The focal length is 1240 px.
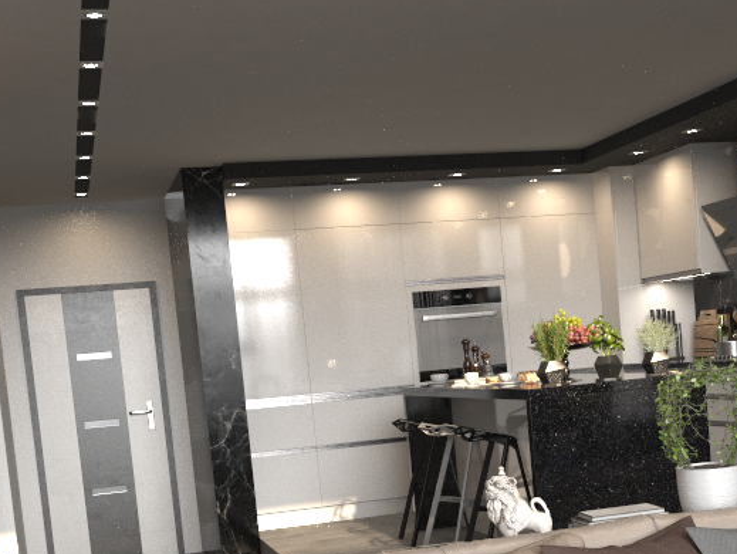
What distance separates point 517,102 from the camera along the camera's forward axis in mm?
6871

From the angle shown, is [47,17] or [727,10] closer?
[47,17]

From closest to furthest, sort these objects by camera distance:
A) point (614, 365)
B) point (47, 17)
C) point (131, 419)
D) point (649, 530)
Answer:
point (649, 530) → point (47, 17) → point (614, 365) → point (131, 419)

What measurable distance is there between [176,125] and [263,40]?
1.71 meters

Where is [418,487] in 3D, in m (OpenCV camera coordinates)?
(0.30, 1.27, 7.43)

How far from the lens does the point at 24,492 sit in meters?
9.11

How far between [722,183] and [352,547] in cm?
337

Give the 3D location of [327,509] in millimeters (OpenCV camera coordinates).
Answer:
(-292, 1608, 8548)

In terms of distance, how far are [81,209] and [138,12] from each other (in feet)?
16.1

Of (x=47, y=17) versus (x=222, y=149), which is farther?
(x=222, y=149)

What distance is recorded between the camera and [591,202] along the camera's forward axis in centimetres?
916

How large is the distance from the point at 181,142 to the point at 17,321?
2.64 meters

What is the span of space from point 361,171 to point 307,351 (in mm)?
1277

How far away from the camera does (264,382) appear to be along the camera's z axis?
850cm

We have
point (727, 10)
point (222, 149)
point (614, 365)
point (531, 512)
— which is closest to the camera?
point (531, 512)

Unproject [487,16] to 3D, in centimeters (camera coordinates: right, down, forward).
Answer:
(47, -101, 507)

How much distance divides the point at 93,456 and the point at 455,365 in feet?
9.05

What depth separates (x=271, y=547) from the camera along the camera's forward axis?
759cm

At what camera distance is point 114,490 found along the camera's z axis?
9240 millimetres

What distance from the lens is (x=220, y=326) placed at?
814 cm

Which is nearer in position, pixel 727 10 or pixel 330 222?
pixel 727 10

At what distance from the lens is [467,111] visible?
701 centimetres

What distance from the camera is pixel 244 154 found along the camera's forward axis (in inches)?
309
